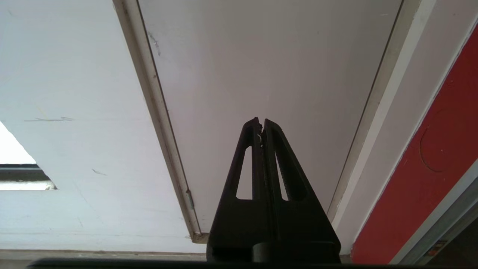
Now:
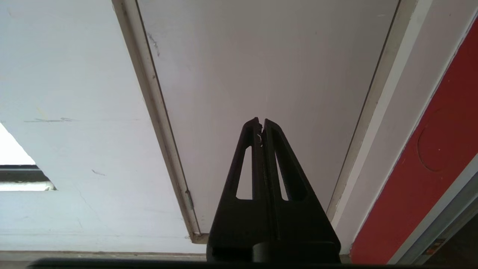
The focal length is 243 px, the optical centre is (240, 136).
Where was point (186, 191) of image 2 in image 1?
[187, 191]
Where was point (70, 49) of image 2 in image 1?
[70, 48]
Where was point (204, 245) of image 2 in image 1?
[204, 244]
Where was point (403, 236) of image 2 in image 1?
[405, 237]
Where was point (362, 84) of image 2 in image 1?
[364, 84]
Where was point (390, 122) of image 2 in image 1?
[392, 123]
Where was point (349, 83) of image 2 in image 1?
[351, 83]
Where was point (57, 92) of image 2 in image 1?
[57, 91]
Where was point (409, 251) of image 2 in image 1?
[410, 252]
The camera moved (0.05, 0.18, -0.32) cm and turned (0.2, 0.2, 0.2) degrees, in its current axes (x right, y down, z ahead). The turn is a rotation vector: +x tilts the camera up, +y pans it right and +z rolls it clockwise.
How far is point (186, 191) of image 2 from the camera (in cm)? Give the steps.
In image 1: (187, 191)
Lens distortion: small
Corrected for the turn = (187, 191) rotated by (-0.2, -0.2, -0.2) degrees = (186, 192)
Shift in y = 192 - 191 = 1 px, too small to triangulate
Depth ≈ 82.4 cm
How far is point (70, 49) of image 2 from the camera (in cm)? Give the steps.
In image 1: (70, 48)
Lens distortion: small
Corrected for the turn = (70, 48) rotated by (-0.2, -0.2, -0.2) degrees = (69, 49)
Shift in x = 69 - 70 = -1 px, too small to triangulate
Depth ≈ 49.6 cm
